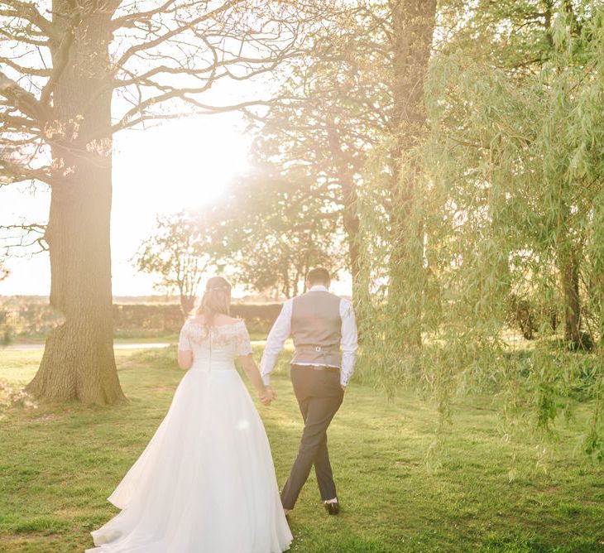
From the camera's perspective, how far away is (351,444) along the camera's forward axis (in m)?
9.88

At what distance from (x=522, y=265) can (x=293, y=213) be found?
1829 cm

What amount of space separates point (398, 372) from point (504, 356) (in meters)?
1.26

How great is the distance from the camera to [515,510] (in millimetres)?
6770

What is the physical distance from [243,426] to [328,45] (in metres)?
8.93

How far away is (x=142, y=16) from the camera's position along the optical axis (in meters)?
11.2

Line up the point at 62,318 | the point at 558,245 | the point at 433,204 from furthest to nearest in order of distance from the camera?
the point at 433,204, the point at 558,245, the point at 62,318

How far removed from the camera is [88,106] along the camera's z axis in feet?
37.2

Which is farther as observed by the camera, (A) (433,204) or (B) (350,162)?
(B) (350,162)

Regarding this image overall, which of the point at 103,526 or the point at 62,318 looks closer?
the point at 62,318

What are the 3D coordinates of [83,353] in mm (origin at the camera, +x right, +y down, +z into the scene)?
(-3939, 1398, 11805)

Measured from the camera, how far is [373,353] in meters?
6.86

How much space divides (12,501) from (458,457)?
566 centimetres

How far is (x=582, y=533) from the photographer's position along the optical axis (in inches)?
242

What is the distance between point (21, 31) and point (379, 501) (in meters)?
9.01

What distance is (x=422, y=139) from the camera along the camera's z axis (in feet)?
22.8

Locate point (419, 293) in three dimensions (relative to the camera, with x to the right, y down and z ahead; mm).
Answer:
(1164, 167, 6449)

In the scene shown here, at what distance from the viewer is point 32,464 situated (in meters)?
8.37

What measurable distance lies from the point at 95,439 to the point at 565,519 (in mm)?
6547

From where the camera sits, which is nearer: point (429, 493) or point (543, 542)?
point (543, 542)

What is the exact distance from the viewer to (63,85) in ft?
38.6

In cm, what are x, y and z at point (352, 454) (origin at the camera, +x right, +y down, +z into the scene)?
(70, 250, 917)

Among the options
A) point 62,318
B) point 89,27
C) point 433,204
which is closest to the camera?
point 62,318
